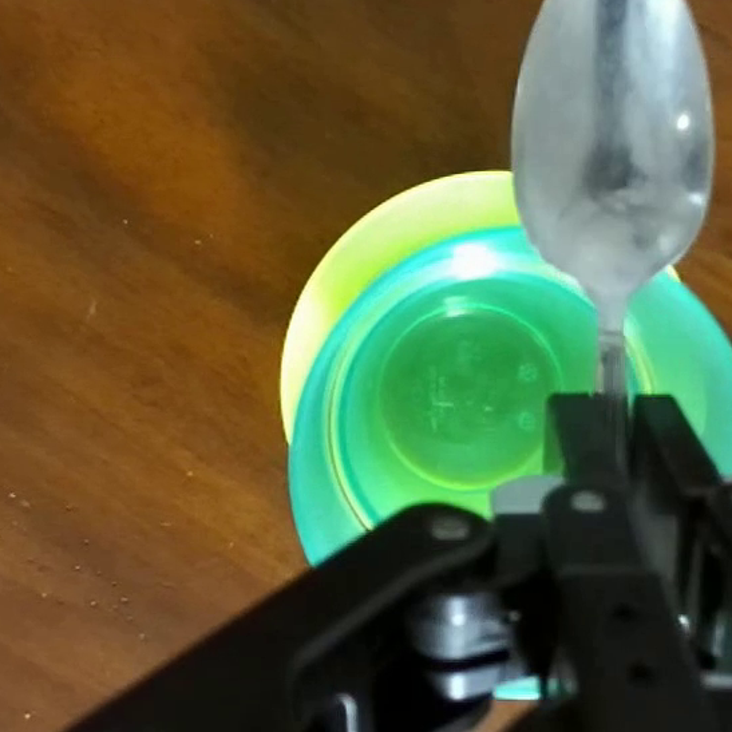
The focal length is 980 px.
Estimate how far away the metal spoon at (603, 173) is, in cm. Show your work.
Physical span ≈ 3.5 cm
Opposite edges: (514, 173), (712, 173)
Span in pixels = 712 - 514 = 198 px
Depth = focal length * physical span / span in pixels = 980 * 3.5 / 198 = 17.3 cm
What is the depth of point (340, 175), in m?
0.315
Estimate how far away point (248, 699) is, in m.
0.091
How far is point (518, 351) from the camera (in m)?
0.307
